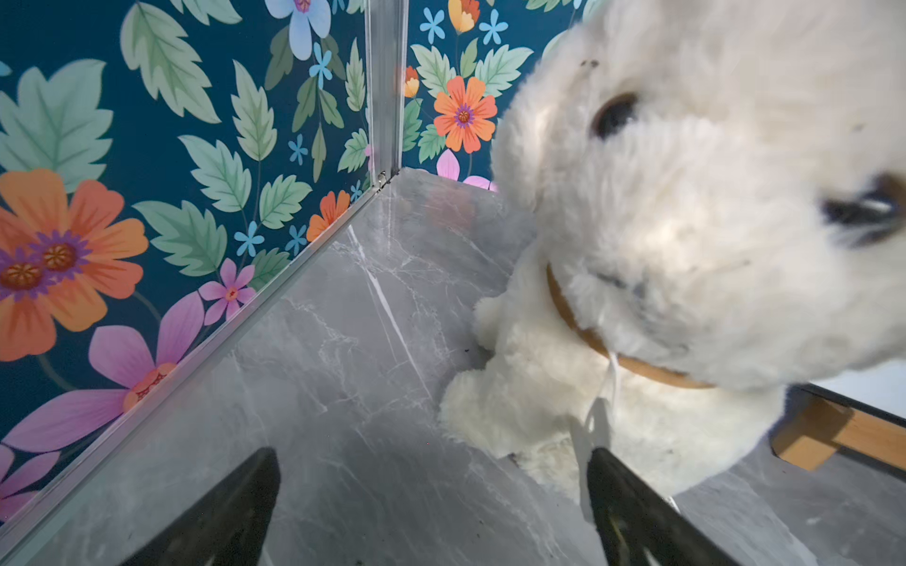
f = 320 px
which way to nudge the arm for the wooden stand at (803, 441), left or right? right
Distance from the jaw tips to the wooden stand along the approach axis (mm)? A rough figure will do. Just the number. 77
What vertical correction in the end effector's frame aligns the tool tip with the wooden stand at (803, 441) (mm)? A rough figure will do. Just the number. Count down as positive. 89
